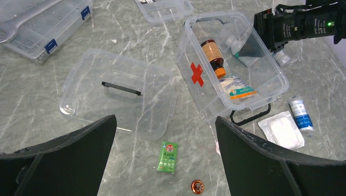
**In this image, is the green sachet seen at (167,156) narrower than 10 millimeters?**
no

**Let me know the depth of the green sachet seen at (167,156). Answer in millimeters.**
348

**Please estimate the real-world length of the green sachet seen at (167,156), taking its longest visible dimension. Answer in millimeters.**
57

